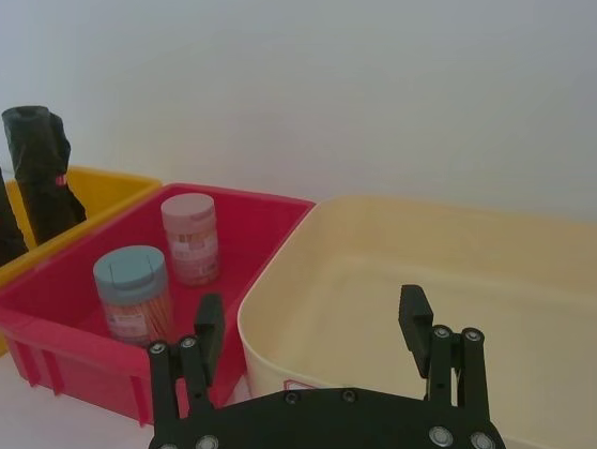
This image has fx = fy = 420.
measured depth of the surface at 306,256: 15.3 inches.
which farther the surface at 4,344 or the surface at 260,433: The surface at 4,344.
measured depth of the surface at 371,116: 18.6 inches.
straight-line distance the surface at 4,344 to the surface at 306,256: 10.1 inches.
